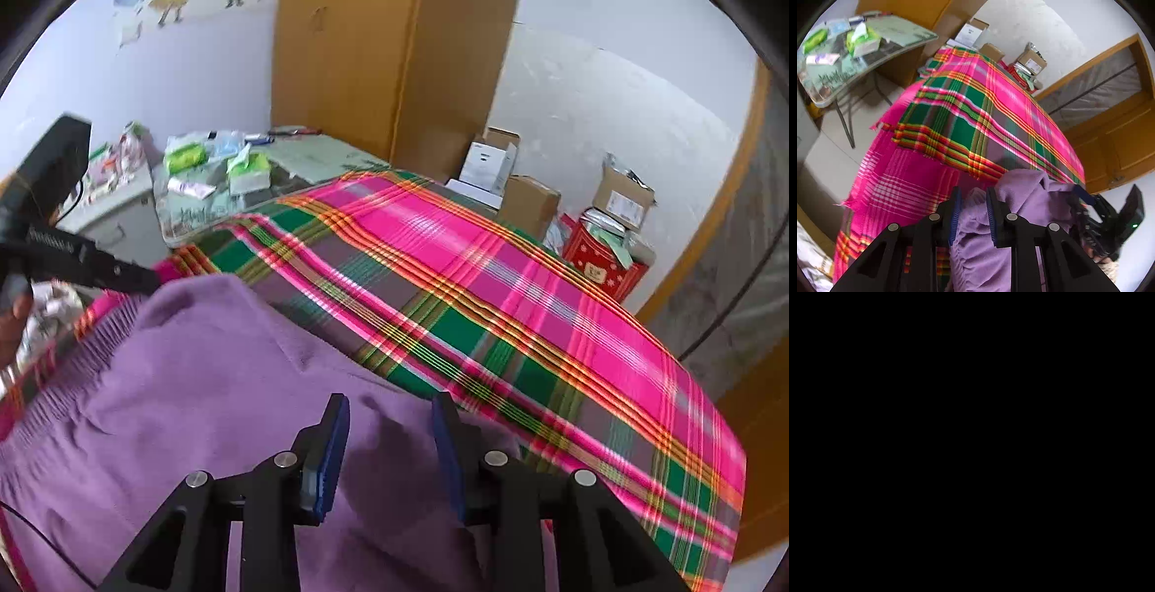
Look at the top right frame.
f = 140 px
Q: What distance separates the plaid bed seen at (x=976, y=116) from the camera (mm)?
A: 207mm
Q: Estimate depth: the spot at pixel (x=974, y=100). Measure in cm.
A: 21cm
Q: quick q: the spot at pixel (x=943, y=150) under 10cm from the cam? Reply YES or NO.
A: NO
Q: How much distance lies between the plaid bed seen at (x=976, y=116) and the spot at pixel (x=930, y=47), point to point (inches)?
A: 33in
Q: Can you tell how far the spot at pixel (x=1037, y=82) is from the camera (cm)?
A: 91cm
